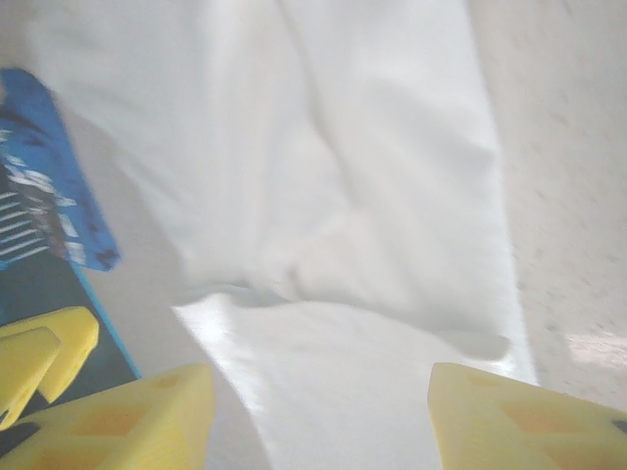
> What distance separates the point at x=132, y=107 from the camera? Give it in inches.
Close to 10.5 inches.
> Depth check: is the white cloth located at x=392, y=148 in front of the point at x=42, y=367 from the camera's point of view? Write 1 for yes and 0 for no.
1
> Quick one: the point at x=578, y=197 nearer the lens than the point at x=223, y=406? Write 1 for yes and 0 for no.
1
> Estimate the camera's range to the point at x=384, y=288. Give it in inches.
Around 6.9 inches.
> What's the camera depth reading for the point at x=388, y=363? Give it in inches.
Roughly 7.8 inches.
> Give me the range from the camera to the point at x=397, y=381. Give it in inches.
Somewhere near 7.8 inches.
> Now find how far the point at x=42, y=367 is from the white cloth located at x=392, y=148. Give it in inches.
Looks like 7.8 inches.
